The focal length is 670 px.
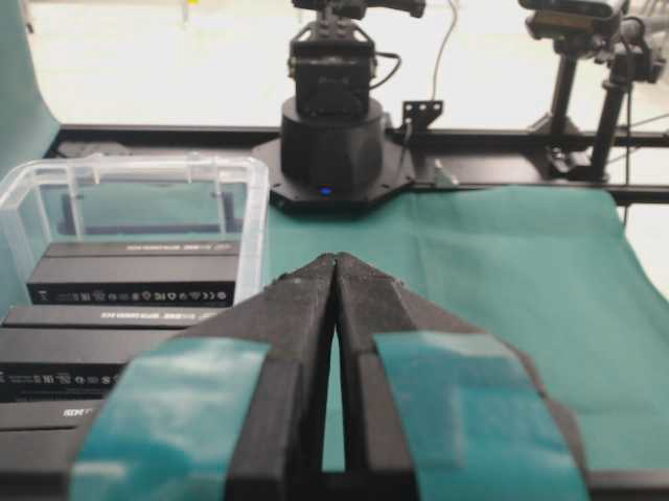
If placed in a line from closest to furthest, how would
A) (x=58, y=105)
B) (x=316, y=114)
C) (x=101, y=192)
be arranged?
(x=101, y=192) → (x=316, y=114) → (x=58, y=105)

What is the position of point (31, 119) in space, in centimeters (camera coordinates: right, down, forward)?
(-39.9, -17.3, 90.8)

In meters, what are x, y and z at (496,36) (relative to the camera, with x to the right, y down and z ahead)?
(0.863, -1.051, 3.317)

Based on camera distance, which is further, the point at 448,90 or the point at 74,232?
the point at 448,90

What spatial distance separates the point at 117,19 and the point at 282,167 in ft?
9.828

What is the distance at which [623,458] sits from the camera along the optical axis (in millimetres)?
89

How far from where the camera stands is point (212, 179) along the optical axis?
53.0 cm

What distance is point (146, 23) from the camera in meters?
3.374

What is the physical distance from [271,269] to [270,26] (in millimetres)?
2932

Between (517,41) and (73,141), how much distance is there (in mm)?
2754

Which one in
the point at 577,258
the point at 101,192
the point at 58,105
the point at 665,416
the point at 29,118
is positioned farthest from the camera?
the point at 58,105

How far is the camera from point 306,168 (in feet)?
2.658

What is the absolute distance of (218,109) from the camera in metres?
2.389

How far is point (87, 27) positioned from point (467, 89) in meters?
1.938

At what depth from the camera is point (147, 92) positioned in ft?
8.310

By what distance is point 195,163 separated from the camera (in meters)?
0.525

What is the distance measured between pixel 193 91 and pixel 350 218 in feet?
6.301

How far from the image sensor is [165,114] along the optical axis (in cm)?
230.1

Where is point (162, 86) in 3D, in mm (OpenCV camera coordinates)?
(-630, -628, 2607)

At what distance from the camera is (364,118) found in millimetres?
793

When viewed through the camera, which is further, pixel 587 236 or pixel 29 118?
pixel 29 118

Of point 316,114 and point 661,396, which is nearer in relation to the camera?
point 661,396

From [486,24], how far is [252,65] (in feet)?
4.476
